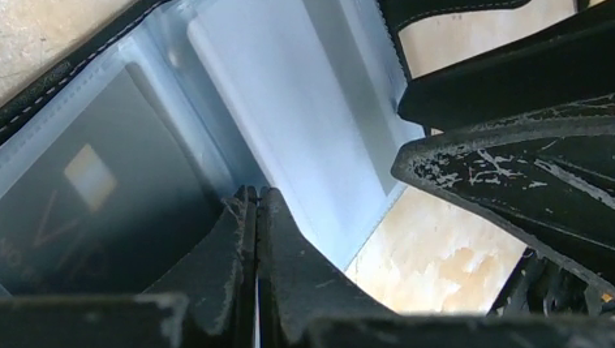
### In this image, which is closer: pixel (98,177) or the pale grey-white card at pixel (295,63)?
pixel (98,177)

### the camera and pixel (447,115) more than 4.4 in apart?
yes

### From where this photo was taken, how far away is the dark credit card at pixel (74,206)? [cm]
10.5 cm

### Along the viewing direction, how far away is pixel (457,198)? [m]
0.157 m

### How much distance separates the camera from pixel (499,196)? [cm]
15.3 cm

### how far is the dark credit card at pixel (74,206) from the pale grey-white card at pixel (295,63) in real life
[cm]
6.9 cm

